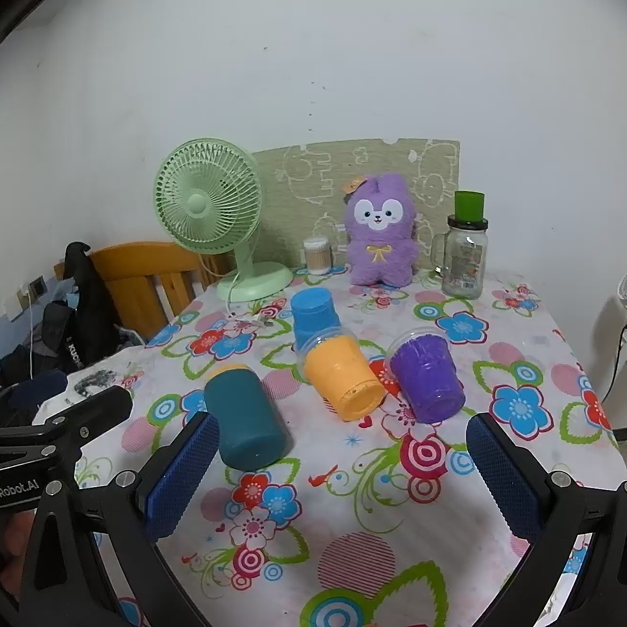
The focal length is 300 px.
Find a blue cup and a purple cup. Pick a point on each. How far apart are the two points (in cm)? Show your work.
Blue cup: at (313, 314), depth: about 35.8 cm
Purple cup: at (427, 379), depth: about 27.3 cm
Difference in the image plane: about 13.3 cm
Depth difference = 35.8 - 27.3 = 8.5 cm
Distance = sqrt(difference in the image plane^2 + depth difference^2) = sqrt(13.3^2 + 8.5^2) = 15.8 cm
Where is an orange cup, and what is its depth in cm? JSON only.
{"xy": [342, 379], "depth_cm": 28.5}
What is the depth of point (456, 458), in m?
0.247
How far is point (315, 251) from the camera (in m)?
0.615
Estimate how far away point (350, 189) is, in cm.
54.2
